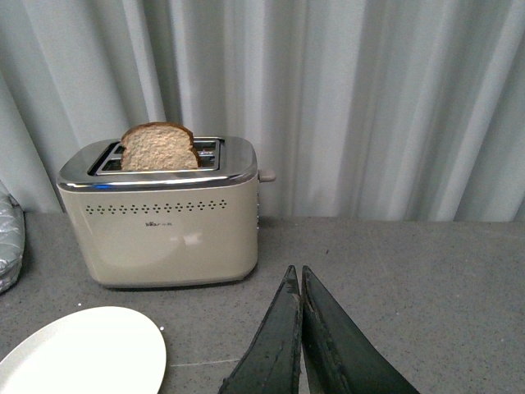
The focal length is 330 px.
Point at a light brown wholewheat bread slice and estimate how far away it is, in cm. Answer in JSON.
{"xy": [160, 148], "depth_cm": 41.8}
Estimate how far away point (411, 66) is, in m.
0.526
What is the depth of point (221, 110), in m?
0.595
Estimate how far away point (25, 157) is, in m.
0.597
